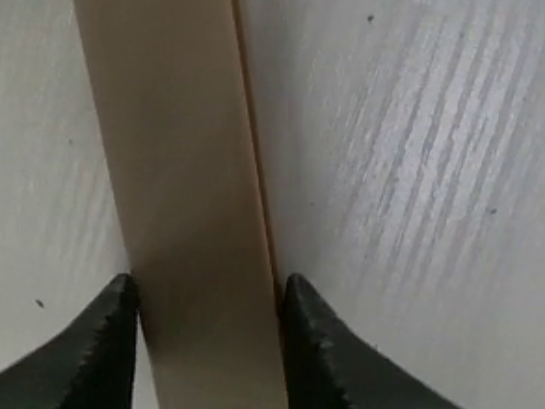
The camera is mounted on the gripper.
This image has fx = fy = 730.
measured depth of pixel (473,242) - 0.15 meters
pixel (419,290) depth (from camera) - 0.15 meters
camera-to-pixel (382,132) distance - 0.14 meters
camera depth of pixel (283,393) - 0.15 meters
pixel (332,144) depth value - 0.14 meters
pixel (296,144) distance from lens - 0.14 meters
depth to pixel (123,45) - 0.13 meters
